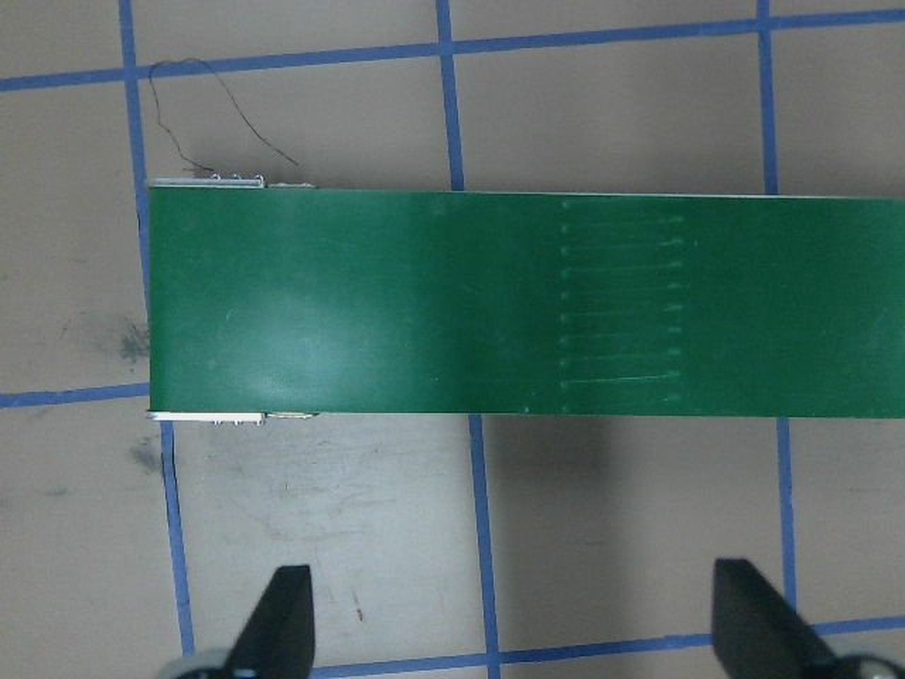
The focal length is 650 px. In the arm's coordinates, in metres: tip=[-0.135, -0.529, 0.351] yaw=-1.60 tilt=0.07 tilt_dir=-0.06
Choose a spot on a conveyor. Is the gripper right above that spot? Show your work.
Conveyor: at (424, 306)
Where the gripper would land: (474, 410)
Gap right in the picture ≈ -0.033 m
Gap up in the picture ≈ 0.071 m
Picture right, in the arm's axes = (cos(yaw), sin(yaw)) = (cos(-1.60), sin(-1.60)) = (-0.029, -1.000)
Picture up, in the arm's axes = (-sin(yaw), cos(yaw)) = (1.000, -0.029)
Move = gap right × picture right + gap up × picture up = -0.033 × (-0.029, -1.000) + 0.071 × (1.000, -0.029) = (0.072, 0.031) m
New position = tip + move = (-0.135, -0.529) + (0.072, 0.031) = (-0.063, -0.498) m
Distance to move = √(0.072² + 0.031²) = 0.078 m
Lined up (within 0.02 m)? 0.078 ≥ 0.02, so no
